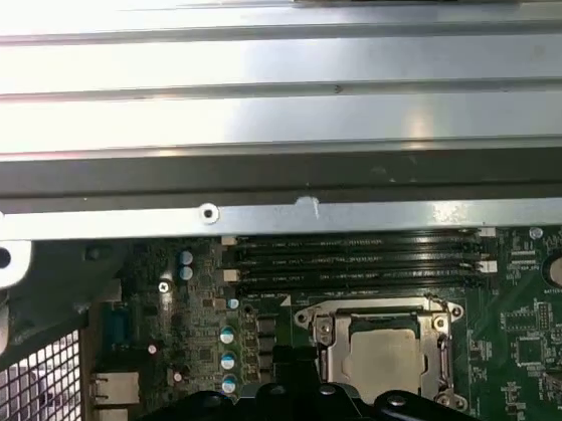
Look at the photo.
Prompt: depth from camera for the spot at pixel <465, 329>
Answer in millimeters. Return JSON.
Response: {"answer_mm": 245}

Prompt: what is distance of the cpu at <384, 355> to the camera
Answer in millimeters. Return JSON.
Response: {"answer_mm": 234}

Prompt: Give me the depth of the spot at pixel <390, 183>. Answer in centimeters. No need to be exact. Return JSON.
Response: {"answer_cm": 9}

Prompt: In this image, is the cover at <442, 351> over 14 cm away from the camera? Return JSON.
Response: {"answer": true}

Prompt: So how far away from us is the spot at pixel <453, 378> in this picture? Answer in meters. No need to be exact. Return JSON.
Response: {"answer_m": 0.24}

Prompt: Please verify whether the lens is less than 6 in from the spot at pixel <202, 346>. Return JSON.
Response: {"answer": false}

